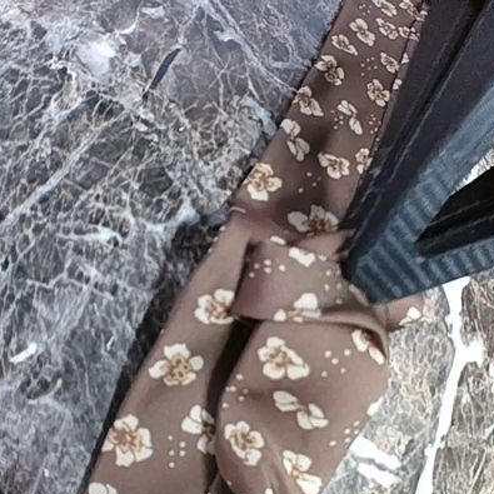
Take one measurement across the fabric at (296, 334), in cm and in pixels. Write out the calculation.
Real size ≈ 5.0 cm
Endpoints: (193, 278), (385, 382)
Size in the image = √((385 − 193)² + (382 − 278)²) = 218 px
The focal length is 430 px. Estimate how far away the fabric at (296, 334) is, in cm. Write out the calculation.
Distance from the camera = focal length × real size / size in the image = 430 × 5.0 / 218 = 9.9 cm
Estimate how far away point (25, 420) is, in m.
0.079
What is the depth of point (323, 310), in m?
0.092
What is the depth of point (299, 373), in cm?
9.3
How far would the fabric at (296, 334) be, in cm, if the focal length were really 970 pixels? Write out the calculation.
Distance from the camera = focal length × real size / size in the image = 970 × 5.0 / 218 = 22.2 cm
